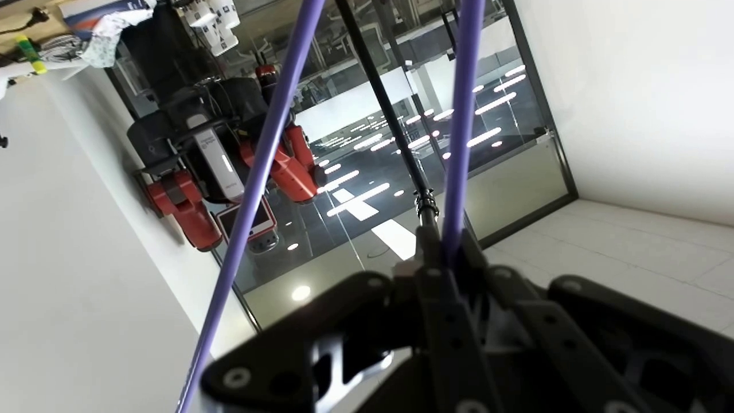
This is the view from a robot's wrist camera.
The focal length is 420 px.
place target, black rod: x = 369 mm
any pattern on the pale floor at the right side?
Yes, it has thin straight seam lines running across it.

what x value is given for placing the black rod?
369 mm

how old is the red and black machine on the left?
Can't tell from the photo

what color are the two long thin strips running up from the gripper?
Purple

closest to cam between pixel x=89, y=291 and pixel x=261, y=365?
pixel x=261, y=365

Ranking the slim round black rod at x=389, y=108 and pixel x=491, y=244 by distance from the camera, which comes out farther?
pixel x=491, y=244

